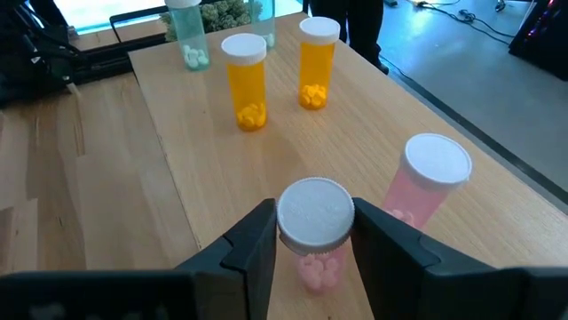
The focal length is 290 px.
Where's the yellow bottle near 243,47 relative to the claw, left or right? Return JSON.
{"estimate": "left"}
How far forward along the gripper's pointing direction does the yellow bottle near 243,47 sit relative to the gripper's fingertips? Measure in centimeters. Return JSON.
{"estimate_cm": 8.2}
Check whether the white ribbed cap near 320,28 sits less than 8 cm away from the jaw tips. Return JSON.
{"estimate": false}
